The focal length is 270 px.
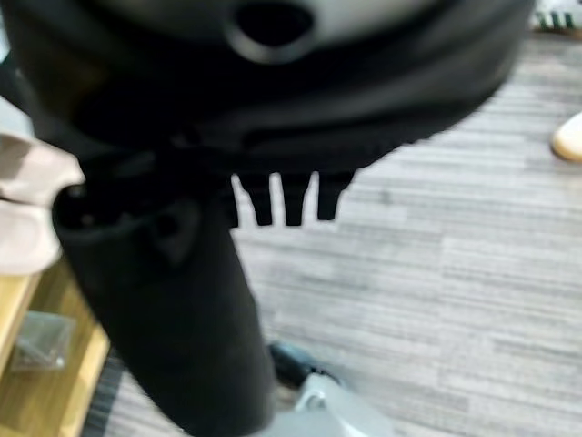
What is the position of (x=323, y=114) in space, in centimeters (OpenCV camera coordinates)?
(0.7, -2.2, 5.4)

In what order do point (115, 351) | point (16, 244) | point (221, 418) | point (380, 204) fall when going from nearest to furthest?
point (115, 351), point (221, 418), point (16, 244), point (380, 204)

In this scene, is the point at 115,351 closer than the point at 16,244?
Yes

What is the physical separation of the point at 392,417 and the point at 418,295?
0.736 feet

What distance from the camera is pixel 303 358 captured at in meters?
0.520

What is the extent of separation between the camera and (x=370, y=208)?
625mm

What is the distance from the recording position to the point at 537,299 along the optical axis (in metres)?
0.504

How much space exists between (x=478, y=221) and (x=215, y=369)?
0.637m

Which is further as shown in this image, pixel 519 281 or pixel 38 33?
pixel 519 281

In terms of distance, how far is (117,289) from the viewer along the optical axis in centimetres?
7.3

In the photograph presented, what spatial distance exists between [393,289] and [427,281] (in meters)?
0.069

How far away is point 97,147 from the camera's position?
6.0 centimetres

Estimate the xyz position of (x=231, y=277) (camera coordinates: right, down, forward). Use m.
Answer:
(-0.019, 0.017, 0.091)

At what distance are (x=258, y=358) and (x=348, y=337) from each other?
481mm

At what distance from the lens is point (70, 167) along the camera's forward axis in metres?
0.399

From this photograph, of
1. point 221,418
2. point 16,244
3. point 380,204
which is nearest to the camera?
point 221,418

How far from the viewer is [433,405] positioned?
1.590 ft

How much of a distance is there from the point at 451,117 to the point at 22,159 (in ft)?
1.844

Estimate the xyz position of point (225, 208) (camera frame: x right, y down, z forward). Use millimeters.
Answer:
(-20, -6, 89)

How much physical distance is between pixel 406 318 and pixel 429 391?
127 millimetres

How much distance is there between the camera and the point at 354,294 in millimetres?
569

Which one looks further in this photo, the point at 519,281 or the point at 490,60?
the point at 519,281

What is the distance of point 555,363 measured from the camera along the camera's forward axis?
0.464 meters
